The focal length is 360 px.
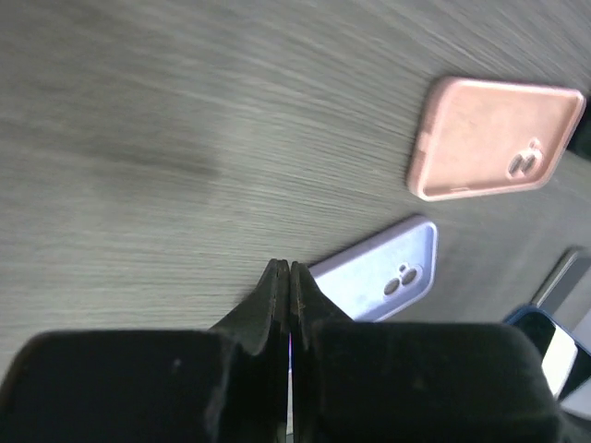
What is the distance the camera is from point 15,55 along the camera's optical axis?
12.1cm

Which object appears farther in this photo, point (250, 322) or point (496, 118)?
point (496, 118)

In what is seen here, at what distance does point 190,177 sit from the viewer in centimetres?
17.0

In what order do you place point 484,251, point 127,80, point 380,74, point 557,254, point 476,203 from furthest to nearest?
point 557,254 → point 484,251 → point 476,203 → point 380,74 → point 127,80

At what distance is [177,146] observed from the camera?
16.0 centimetres

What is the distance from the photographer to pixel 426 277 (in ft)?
0.985

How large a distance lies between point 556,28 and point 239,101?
222 millimetres

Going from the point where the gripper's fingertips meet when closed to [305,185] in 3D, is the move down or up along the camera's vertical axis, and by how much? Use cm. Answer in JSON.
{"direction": "up", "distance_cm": 4.0}

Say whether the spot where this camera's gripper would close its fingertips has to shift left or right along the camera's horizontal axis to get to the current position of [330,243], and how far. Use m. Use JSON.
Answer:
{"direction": "right", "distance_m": 0.025}

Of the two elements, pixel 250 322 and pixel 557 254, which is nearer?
pixel 250 322

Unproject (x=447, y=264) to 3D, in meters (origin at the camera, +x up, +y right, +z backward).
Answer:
(-0.036, 0.131, -0.314)

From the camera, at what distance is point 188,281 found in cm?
19.8

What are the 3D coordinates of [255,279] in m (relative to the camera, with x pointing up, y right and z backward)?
(-0.034, -0.025, -0.219)

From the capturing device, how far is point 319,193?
21.1 centimetres

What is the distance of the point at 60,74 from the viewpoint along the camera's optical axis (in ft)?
0.421

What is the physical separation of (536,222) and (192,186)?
343 mm

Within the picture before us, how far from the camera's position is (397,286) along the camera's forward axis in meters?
0.286

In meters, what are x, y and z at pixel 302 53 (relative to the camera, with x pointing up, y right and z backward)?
(0.078, 0.003, -0.166)

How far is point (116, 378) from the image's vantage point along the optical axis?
31 millimetres

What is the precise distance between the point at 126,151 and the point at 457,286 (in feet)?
1.009

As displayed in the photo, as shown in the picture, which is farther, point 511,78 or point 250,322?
point 511,78

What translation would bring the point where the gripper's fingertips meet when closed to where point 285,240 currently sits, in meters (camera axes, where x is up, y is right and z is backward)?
(0.008, -0.003, -0.067)

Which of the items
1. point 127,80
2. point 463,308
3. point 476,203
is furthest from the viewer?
point 463,308

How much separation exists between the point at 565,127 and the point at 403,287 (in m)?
0.183

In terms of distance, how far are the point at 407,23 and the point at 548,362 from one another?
24.3cm

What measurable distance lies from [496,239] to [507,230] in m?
0.014

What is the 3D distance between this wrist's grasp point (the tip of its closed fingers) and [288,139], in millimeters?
70
